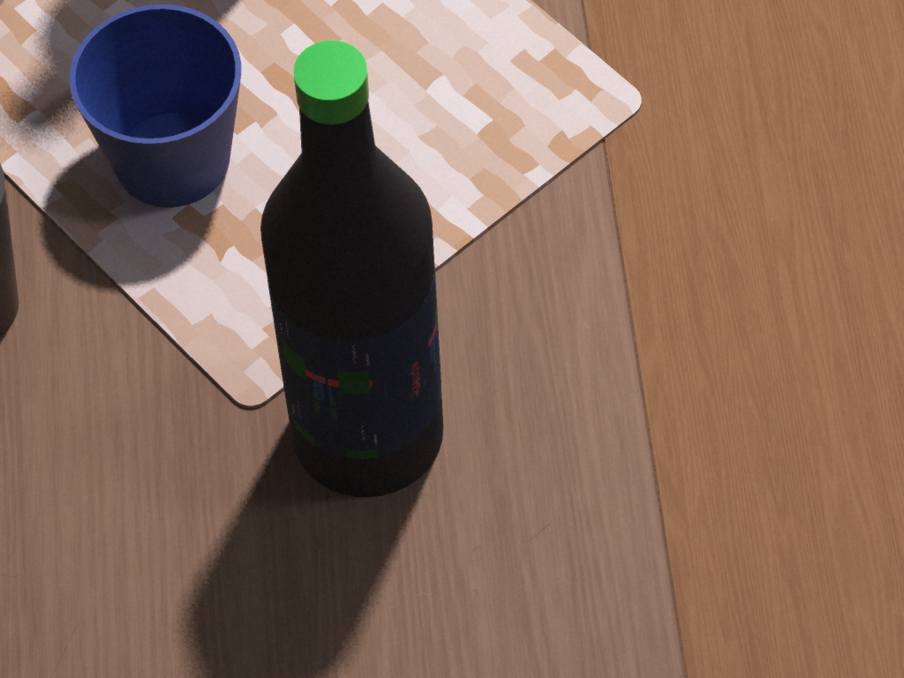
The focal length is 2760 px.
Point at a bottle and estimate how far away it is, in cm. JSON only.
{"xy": [352, 291], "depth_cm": 119.7}
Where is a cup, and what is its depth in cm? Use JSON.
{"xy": [158, 97], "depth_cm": 146.3}
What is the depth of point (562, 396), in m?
1.385
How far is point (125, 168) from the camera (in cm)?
141.1
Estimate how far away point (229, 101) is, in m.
1.385
